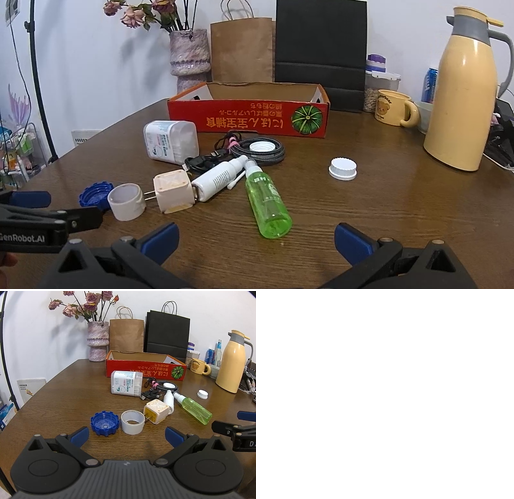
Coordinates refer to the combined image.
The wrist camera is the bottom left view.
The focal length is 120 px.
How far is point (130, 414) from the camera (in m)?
0.24
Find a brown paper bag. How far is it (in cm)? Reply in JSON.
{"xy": [126, 334], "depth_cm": 63.6}
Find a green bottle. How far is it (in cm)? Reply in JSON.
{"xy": [195, 411], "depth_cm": 25.4}
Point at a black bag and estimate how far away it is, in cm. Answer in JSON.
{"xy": [166, 334], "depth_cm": 58.8}
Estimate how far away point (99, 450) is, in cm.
18.0
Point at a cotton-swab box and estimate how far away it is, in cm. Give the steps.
Position in the image: (126, 383)
Edges: (110, 381), (141, 384)
Span in the image = √((141 − 110)² + (384 − 381)²) = 31 px
True span ≈ 8.3 cm
Depth = focal length × true span ÷ span in the image = 120 × 8.3 ÷ 31 = 32.1 cm
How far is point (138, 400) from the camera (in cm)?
32.3
